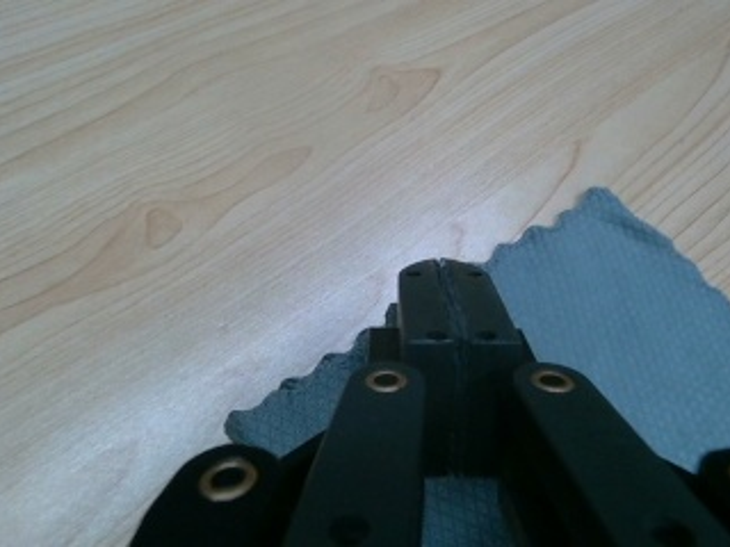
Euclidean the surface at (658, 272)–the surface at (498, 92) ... 9 cm.
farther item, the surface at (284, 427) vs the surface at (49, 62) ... The surface at (49, 62).
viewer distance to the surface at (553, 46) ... 21 cm.
